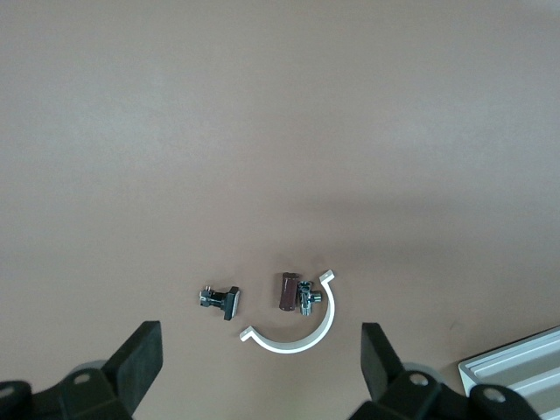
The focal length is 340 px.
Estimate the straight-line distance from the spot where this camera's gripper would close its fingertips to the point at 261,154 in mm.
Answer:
430

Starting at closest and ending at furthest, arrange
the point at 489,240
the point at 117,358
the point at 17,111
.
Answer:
the point at 117,358 → the point at 17,111 → the point at 489,240

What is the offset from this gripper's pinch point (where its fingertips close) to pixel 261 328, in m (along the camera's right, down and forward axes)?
(-0.028, 0.144, 0.445)

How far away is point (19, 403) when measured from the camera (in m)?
0.10

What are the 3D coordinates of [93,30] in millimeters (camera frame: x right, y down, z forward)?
(-287, -278, 509)

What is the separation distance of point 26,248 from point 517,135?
86.2cm

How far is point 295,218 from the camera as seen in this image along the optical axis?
1.918 ft

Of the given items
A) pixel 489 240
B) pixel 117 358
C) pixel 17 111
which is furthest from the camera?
pixel 489 240

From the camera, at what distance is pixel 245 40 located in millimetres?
533

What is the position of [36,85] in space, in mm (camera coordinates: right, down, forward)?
(-376, -196, 513)

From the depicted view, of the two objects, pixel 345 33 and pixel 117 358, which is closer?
pixel 117 358

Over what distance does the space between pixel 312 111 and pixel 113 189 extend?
349 mm

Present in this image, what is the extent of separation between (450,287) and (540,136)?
316mm

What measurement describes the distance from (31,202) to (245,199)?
34.1 centimetres

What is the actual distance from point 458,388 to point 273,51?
2.368 feet

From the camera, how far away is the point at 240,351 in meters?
0.61

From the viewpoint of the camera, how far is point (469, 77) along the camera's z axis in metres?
0.58

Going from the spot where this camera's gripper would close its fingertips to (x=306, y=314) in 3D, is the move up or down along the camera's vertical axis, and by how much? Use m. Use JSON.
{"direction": "down", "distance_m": 0.116}

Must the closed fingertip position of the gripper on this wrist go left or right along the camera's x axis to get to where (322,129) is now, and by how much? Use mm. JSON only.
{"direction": "right", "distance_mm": 77}

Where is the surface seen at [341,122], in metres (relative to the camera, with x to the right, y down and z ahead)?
(0.099, -0.153, 0.567)

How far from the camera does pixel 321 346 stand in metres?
0.63

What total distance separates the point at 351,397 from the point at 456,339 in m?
0.23

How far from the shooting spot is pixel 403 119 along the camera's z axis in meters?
0.58

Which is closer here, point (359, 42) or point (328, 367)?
point (359, 42)

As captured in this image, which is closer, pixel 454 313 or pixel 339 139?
pixel 339 139

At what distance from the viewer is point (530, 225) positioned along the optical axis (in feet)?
2.07

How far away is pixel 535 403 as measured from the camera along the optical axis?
566 millimetres
